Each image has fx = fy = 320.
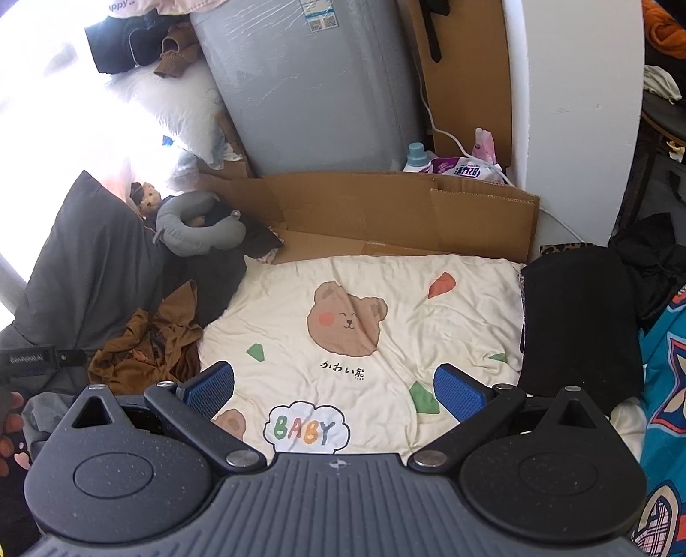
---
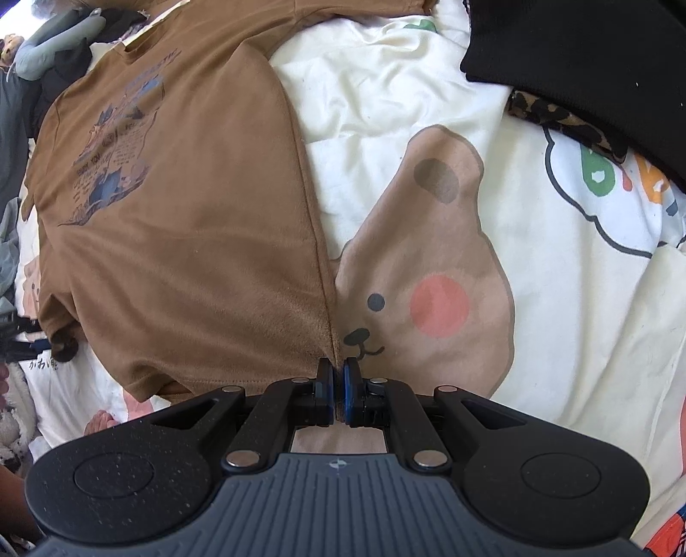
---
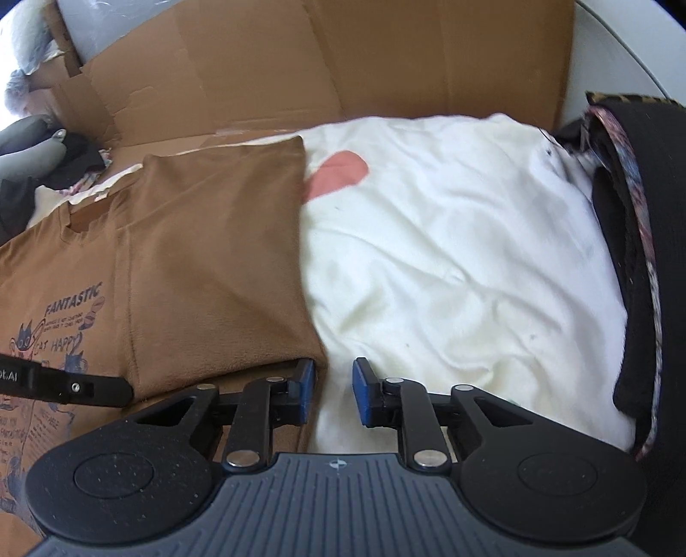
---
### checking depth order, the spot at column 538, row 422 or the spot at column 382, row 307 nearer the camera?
the spot at column 538, row 422

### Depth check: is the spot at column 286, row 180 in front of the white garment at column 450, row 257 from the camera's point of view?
nope

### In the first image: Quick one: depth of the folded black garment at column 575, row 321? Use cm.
roughly 47 cm

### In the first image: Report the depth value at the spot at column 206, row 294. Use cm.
roughly 84 cm

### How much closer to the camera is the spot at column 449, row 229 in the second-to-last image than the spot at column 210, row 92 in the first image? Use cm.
58 cm

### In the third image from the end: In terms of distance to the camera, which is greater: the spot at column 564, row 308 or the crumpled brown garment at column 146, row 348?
the crumpled brown garment at column 146, row 348

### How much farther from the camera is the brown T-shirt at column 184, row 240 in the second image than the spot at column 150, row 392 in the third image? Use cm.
5 cm

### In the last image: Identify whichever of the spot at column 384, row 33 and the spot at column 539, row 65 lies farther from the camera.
the spot at column 384, row 33

